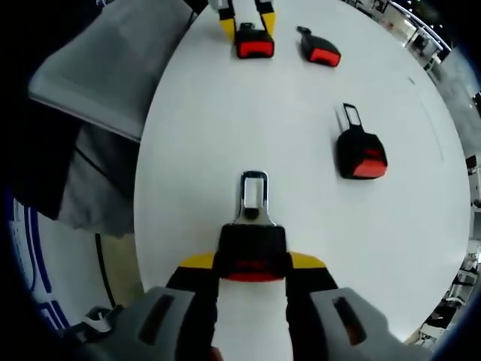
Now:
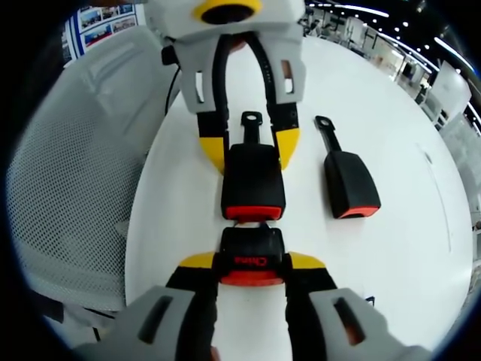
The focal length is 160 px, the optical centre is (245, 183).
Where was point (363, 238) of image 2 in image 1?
[336, 79]
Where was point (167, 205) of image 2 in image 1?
[194, 60]
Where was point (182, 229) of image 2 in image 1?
[205, 65]
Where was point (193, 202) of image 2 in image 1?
[213, 55]
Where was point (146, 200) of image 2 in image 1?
[178, 62]
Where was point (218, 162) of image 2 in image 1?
[230, 34]
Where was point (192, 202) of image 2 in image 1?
[212, 55]
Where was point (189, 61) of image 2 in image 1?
out of view
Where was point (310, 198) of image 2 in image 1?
[291, 53]
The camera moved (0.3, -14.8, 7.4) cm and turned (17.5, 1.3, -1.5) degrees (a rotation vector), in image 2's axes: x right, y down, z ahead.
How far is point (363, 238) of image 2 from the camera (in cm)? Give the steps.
In image 1: (336, 79)
Lens distortion: too large to triangulate
Depth by eye ≈ 13.0 cm
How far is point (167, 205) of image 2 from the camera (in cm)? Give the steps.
In image 1: (194, 60)
Lens distortion: too large to triangulate
Depth by eye ≈ 14.7 cm
